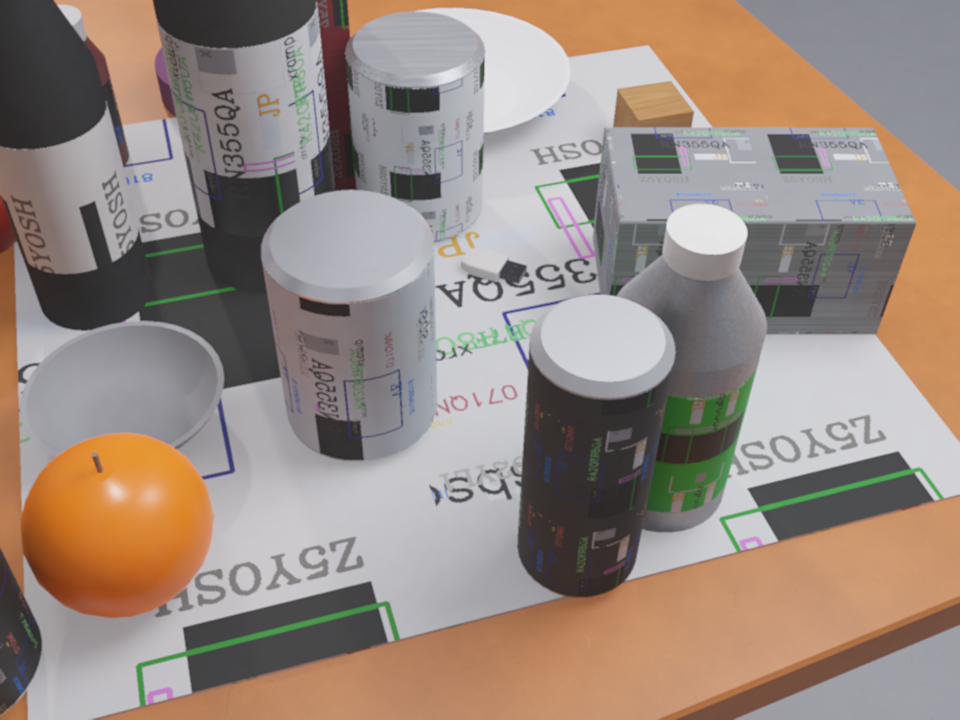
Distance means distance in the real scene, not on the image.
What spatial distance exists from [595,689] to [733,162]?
27.9 cm

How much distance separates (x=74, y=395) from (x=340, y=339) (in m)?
0.165

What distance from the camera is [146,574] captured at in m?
0.444

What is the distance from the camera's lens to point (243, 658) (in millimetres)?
468

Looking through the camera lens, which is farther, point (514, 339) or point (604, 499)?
point (514, 339)

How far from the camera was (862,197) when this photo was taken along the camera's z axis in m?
0.567

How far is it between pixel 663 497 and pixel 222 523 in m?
0.198

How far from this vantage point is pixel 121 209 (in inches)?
22.55

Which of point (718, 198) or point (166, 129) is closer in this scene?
point (718, 198)

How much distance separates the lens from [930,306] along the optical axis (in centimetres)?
62.7

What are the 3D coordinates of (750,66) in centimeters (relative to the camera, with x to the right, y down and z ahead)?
(19.0, -20.6, 80.1)

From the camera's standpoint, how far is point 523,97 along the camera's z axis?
2.475ft

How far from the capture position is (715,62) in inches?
31.65

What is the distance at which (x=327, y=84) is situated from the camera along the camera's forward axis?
2.072 feet

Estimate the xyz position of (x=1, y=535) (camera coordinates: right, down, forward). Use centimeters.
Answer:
(-21.5, 7.9, 51.2)

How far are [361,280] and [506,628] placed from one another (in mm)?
159

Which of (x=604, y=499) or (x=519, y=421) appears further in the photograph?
(x=519, y=421)
